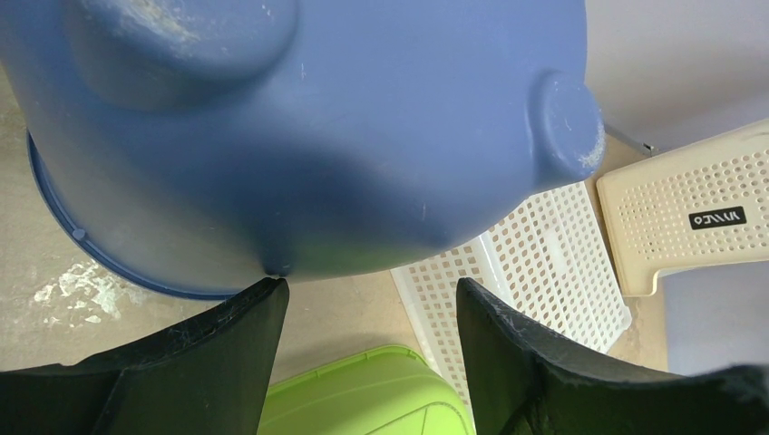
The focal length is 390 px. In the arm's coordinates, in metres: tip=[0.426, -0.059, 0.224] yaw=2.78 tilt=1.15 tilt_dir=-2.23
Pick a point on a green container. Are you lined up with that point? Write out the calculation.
Green container: pixel (374, 393)
Going straight down, the gripper lands at: (237, 295)
Gap right in the picture ≈ 0.098 m
Gap up in the picture ≈ -0.075 m
Picture right, in the arm's axes = (cos(yaw), sin(yaw)) = (cos(2.78), sin(2.78)) = (-0.935, 0.354)
Picture up, in the arm's axes = (-sin(yaw), cos(yaw)) = (-0.354, -0.935)
Move = gap right × picture right + gap up × picture up = 0.098 × (-0.935, 0.354) + (-0.075) × (-0.354, -0.935) = (-0.065, 0.105) m
New position = tip + move = (0.426, -0.059) + (-0.065, 0.105) = (0.361, 0.046) m
Length of the move = √((-0.065)² + 0.105²) = 0.123 m
Lined up (within 0.02 m)? 0.123 ≥ 0.02, so no
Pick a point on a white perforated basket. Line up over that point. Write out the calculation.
White perforated basket: pixel (538, 258)
Going straight down, the gripper lands at: (237, 295)
Gap right in the picture ≈ 0.256 m
Gap up in the picture ≈ 0.040 m
Picture right, in the arm's axes = (cos(yaw), sin(yaw)) = (cos(2.78), sin(2.78)) = (-0.935, 0.354)
Picture up, in the arm's axes = (-sin(yaw), cos(yaw)) = (-0.354, -0.935)
Move = gap right × picture right + gap up × picture up = 0.256 × (-0.935, 0.354) + 0.040 × (-0.354, -0.935) = (-0.254, 0.053) m
New position = tip + move = (0.426, -0.059) + (-0.254, 0.053) = (0.172, -0.006) m
Length of the move = √((-0.254)² + 0.053²) = 0.259 m
Lined up already (within 0.02 m)? 0.259 ≥ 0.02, so no
